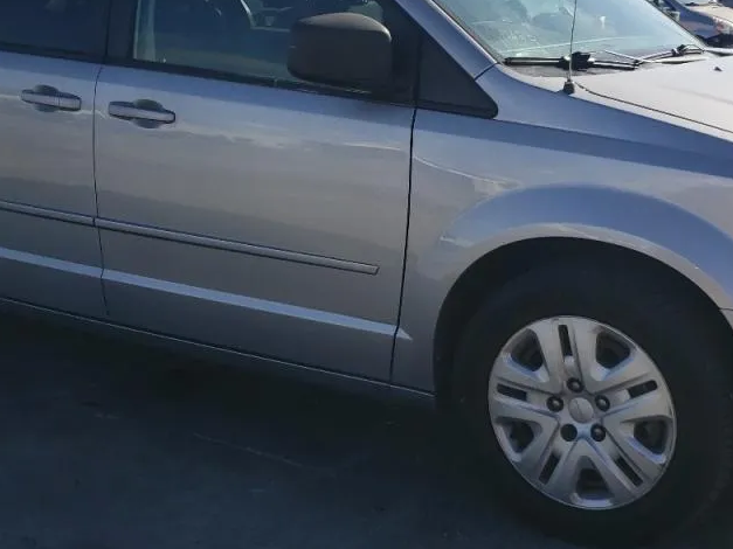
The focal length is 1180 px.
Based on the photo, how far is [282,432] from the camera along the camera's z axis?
421 centimetres

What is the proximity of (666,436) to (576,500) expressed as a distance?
33 cm

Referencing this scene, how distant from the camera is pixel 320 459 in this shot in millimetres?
3996

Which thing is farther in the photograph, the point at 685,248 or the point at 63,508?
the point at 63,508

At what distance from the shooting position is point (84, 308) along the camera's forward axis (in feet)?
13.9

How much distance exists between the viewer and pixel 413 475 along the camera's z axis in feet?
12.7

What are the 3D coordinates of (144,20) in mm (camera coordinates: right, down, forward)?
(-751, -860, 3952)

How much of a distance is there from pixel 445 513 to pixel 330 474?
45 cm

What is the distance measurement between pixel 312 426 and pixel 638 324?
59.7 inches

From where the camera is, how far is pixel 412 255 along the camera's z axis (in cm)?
345

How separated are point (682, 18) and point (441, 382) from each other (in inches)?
510

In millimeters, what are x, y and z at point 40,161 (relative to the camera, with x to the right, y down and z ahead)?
(-1144, -397, 4136)

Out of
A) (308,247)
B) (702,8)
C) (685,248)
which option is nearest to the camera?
(685,248)

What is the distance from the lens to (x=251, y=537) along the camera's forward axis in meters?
3.46

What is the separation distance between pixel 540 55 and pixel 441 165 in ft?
1.72

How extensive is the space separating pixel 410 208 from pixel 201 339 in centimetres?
96

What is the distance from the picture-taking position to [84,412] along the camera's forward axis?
4358 millimetres

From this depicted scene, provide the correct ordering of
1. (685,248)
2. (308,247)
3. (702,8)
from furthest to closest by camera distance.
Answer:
(702,8) > (308,247) > (685,248)

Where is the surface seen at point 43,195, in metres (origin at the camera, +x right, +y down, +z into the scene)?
(-1.14, -0.28, 4.16)

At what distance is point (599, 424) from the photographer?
10.8 ft

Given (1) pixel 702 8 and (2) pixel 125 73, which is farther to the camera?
(1) pixel 702 8

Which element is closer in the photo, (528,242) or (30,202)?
(528,242)

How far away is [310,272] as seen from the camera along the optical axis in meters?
3.64
